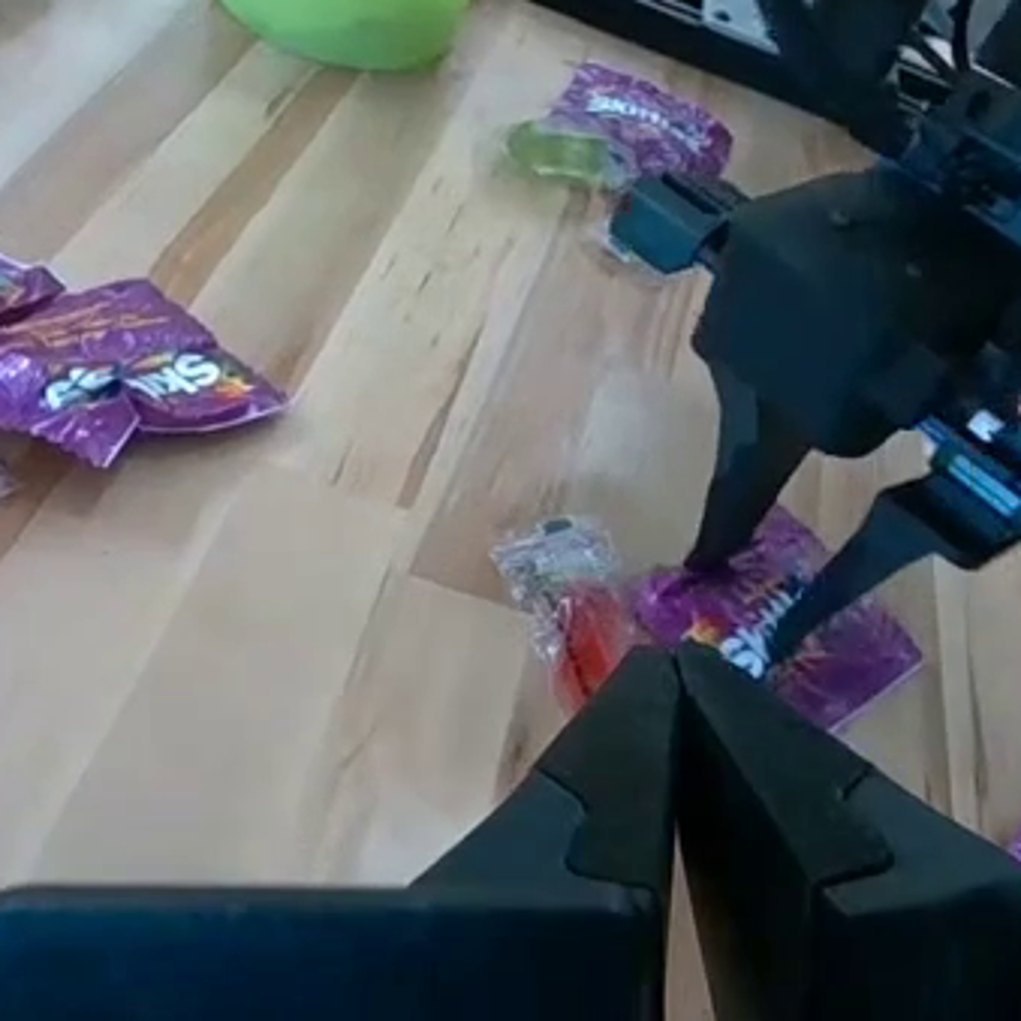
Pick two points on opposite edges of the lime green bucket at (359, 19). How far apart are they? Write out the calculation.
Physical size ~ 8.9 cm
Opposite edges: (245, 21), (456, 21)
Size in pixels = 456 - 245 = 211 px
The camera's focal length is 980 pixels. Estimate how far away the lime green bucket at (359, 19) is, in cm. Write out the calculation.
Distance = focal length * physical size / size in pixels = 980 * 8.9 / 211 = 41.3 cm
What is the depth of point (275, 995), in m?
0.036
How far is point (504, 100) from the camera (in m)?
0.444
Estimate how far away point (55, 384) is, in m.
0.258
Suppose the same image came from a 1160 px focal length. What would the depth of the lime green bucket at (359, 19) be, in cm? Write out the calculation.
Distance = focal length * physical size / size in pixels = 1160 * 8.9 / 211 = 48.9 cm
